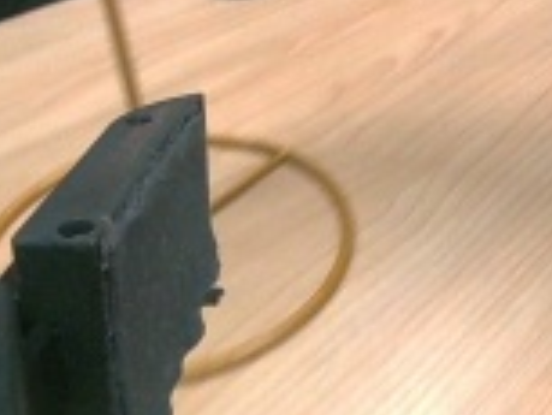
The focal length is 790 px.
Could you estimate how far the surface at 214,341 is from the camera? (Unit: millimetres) 298
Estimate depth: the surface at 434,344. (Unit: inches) 11.2
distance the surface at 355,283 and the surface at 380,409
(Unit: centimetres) 6.1
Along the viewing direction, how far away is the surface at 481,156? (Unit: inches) 14.8
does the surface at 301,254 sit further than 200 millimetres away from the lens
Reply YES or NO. YES
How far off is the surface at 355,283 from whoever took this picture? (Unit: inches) 12.4
